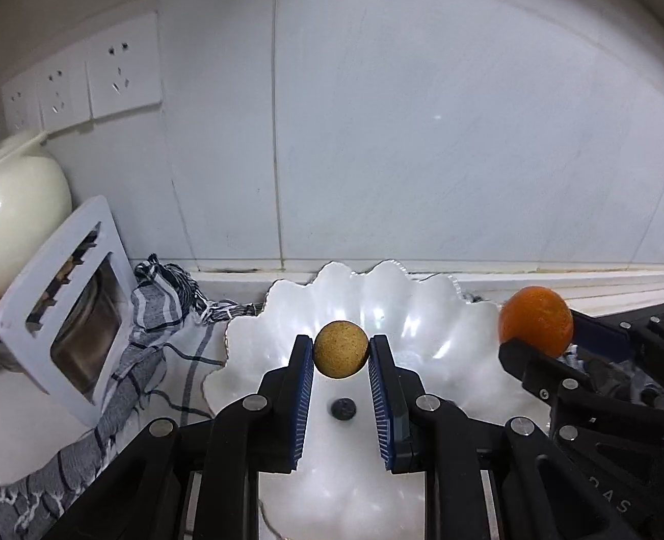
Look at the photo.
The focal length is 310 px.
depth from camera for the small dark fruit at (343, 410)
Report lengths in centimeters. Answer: Looks like 25.8 centimeters.
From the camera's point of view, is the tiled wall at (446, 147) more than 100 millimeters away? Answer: Yes
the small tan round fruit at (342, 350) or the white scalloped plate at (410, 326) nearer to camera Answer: Should be the small tan round fruit.
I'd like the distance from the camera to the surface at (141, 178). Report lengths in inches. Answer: Around 11.0 inches.
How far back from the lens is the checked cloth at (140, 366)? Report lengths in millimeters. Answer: Around 269 millimeters.
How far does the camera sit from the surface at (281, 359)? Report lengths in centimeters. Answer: Approximately 28.8 centimeters.
